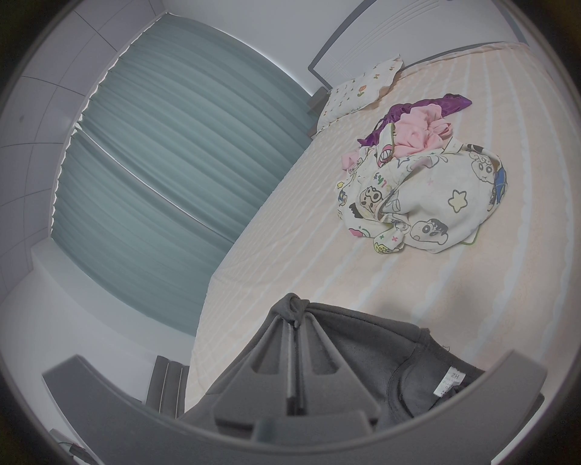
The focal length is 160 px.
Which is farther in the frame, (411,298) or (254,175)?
(254,175)

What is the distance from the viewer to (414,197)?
145mm

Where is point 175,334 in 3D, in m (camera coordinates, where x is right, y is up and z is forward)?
(-1.569, -1.382, 1.597)

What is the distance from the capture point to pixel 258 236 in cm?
79.2

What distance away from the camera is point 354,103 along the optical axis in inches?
25.19

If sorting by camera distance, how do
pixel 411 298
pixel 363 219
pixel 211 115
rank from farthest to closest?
pixel 211 115
pixel 363 219
pixel 411 298

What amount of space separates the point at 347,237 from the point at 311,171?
1.708 ft

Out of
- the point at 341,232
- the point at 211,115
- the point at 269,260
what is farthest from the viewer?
the point at 211,115

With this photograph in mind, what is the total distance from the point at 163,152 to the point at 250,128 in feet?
2.79

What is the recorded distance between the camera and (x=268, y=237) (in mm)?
669

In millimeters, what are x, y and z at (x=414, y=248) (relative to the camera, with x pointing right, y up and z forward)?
(174, -22, 186)

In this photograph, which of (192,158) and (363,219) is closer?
(363,219)

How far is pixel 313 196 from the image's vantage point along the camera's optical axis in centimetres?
54.3

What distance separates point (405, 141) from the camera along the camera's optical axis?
18.3cm

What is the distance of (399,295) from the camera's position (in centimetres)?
17.0

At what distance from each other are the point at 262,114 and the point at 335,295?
63.89 inches

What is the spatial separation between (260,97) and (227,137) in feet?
1.67

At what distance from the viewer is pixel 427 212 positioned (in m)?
0.14

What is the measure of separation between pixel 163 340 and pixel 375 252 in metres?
2.52

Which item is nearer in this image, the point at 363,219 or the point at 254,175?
the point at 363,219

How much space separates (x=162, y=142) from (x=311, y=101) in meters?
1.49

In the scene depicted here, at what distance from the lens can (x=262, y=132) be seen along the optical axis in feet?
4.32

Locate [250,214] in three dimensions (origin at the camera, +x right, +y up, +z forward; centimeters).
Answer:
(-39.9, 18.0, 152.2)
